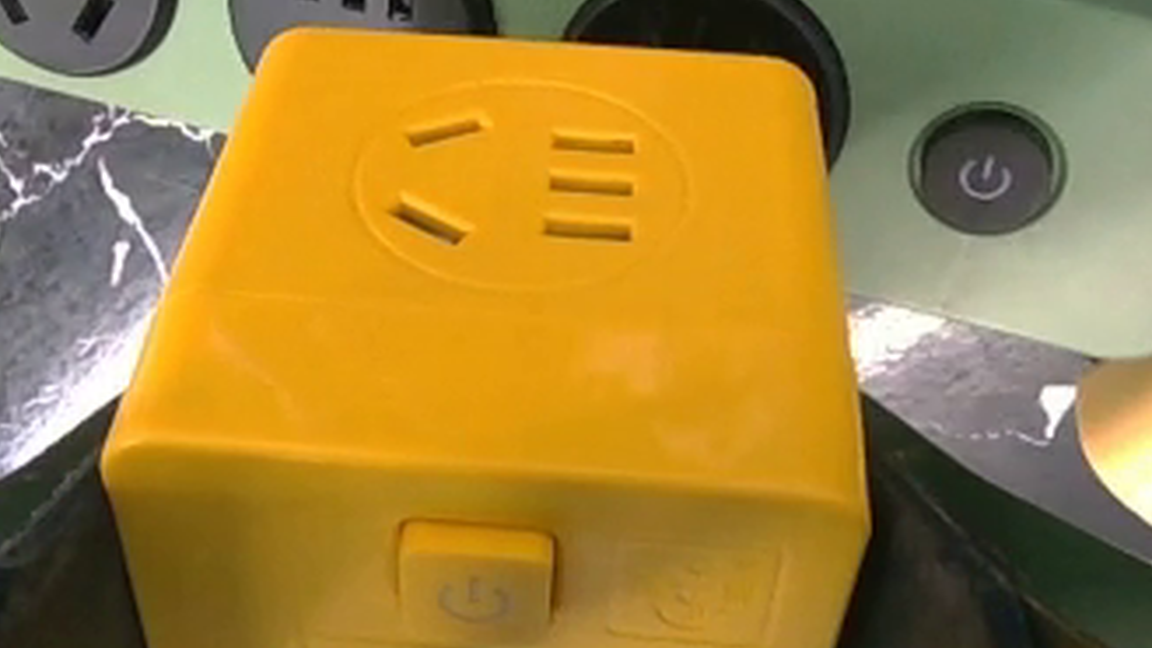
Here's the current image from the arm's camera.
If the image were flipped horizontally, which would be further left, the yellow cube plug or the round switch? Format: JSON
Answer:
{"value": "the round switch"}
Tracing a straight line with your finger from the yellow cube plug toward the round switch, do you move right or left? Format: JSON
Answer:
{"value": "right"}
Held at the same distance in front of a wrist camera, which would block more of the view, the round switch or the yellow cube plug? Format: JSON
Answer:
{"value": "the yellow cube plug"}
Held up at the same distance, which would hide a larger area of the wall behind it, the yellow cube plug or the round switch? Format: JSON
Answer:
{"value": "the yellow cube plug"}
